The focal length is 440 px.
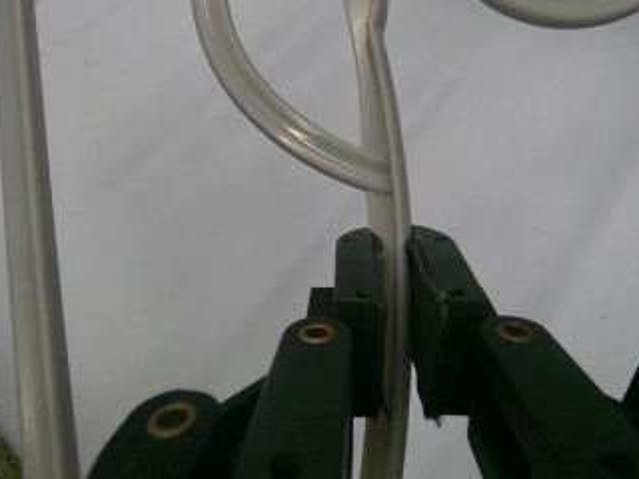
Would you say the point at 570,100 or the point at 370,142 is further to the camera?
the point at 570,100

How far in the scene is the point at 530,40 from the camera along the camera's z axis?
292 mm

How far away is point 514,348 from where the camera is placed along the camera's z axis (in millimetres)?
66

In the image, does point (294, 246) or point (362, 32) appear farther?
point (294, 246)

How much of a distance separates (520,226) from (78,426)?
0.24m

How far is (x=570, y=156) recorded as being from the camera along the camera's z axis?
247 mm

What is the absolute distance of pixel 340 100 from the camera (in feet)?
0.94

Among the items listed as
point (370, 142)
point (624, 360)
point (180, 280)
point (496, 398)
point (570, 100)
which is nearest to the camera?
point (496, 398)

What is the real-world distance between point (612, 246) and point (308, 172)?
0.569 ft

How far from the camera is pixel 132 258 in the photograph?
0.25 meters

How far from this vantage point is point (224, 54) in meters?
0.10

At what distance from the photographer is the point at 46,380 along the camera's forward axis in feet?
0.29

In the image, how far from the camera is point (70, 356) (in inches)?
9.04

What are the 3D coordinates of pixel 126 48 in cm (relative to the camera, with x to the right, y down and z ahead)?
(-14.4, -14.3, 33.3)

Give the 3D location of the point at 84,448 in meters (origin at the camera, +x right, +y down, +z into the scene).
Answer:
(-0.109, 0.098, 0.209)

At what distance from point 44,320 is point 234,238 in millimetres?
157

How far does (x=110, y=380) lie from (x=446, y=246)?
197 mm

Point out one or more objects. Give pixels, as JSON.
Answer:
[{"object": "hanger", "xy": [390, 230]}]
